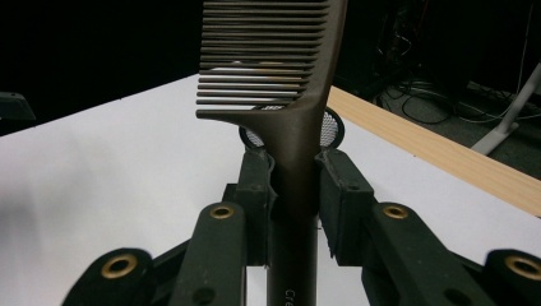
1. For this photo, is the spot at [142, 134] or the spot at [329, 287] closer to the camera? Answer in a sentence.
In the comparison between the spot at [142, 134] and the spot at [329, 287], the closer to the camera is the spot at [329, 287].
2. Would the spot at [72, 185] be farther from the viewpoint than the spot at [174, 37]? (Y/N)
N
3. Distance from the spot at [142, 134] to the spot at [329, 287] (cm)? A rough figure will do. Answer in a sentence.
The straight-line distance between the spot at [329, 287] and the spot at [142, 134] is 32 centimeters.
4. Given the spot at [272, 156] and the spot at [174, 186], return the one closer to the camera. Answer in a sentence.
Of the spot at [272, 156] and the spot at [174, 186], nearest the camera position is the spot at [272, 156].
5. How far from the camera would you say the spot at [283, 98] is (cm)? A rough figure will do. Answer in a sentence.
From the look of it, the spot at [283, 98] is 10 centimeters from the camera.
